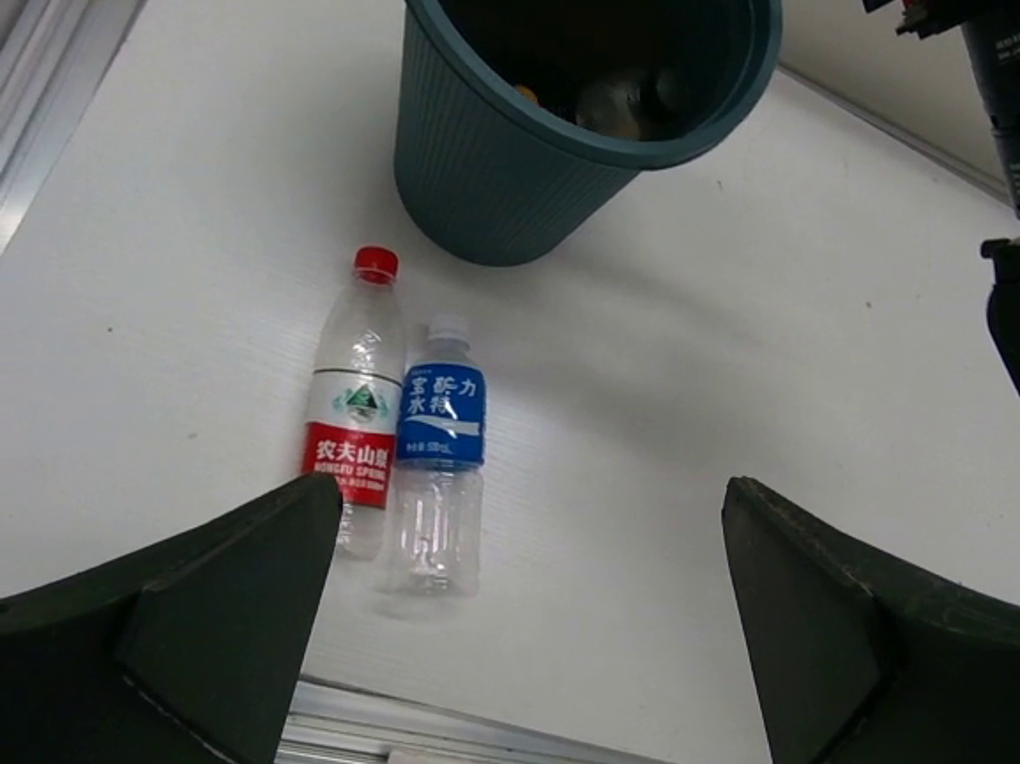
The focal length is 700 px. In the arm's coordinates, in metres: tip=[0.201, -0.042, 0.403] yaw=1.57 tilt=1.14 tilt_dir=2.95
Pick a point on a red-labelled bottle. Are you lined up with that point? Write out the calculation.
Red-labelled bottle: at (359, 365)
Going straight down, the gripper lands at: (344, 541)
Error right in the image: about -0.003 m
Error up in the image: about 0.117 m
Image right, in the arm's axes = (cos(yaw), sin(yaw)) = (cos(1.57), sin(1.57)) = (0.001, 1.000)
Image up, in the arm's axes = (-sin(yaw), cos(yaw)) = (-1.000, 0.001)
Move = error right * image right + error up * image up = -0.003 * (0.001, 1.000) + 0.117 * (-1.000, 0.001) = (-0.117, -0.003) m
New position = tip + move = (0.201, -0.042) + (-0.117, -0.003) = (0.084, -0.045) m
Distance to move = sqrt((-0.117)^2 + (-0.003)^2) = 0.117 m
Lined up (within 0.02 m)? 0.117 >= 0.02, so no
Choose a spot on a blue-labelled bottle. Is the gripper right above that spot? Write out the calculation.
Blue-labelled bottle: at (442, 427)
Going straight down, the gripper lands at: (344, 541)
Error right in the image: about 0.056 m
Error up in the image: about 0.078 m
Image right, in the arm's axes = (cos(yaw), sin(yaw)) = (cos(1.57), sin(1.57)) = (0.001, 1.000)
Image up, in the arm's axes = (-sin(yaw), cos(yaw)) = (-1.000, 0.001)
Move = error right * image right + error up * image up = 0.056 * (0.001, 1.000) + 0.078 * (-1.000, 0.001) = (-0.078, 0.056) m
New position = tip + move = (0.201, -0.042) + (-0.078, 0.056) = (0.123, 0.014) m
Distance to move = sqrt((-0.078)^2 + 0.056^2) = 0.096 m
Lined up (within 0.02 m)? 0.096 >= 0.02, so no
